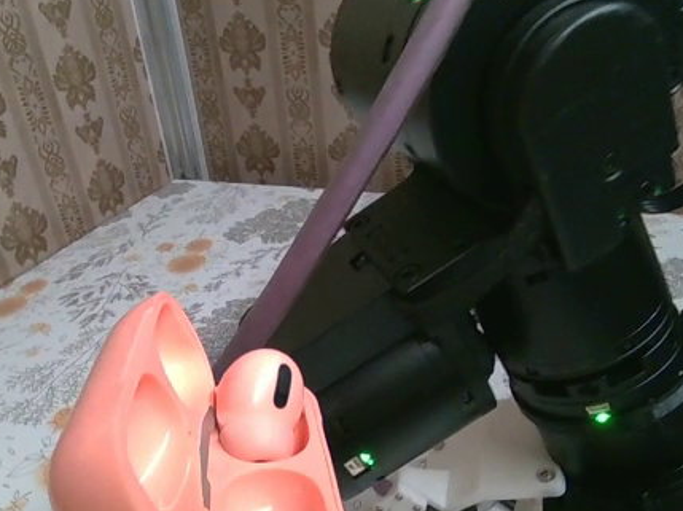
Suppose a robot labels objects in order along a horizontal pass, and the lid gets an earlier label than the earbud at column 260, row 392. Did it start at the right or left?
left

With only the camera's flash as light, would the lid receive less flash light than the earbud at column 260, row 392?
no

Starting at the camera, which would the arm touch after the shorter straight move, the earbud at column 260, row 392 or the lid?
the lid

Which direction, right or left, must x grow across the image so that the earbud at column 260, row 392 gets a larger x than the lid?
right

